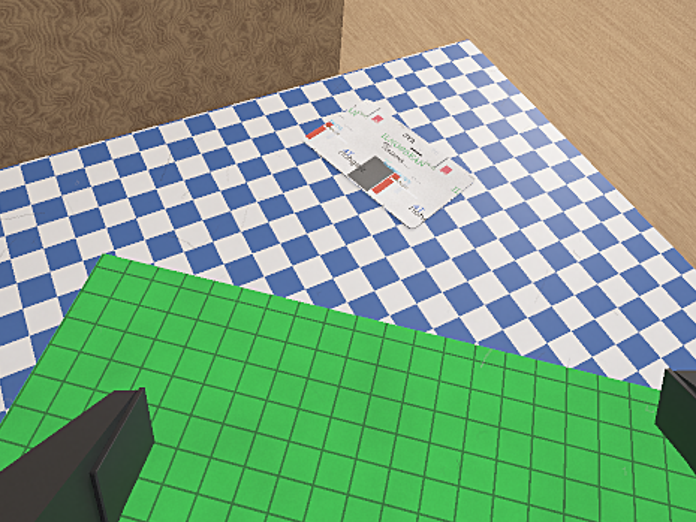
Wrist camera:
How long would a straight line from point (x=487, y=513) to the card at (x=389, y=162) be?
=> 18.4 cm
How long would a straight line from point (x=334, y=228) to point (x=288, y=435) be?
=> 10.8 cm
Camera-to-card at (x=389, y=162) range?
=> 31.6 cm
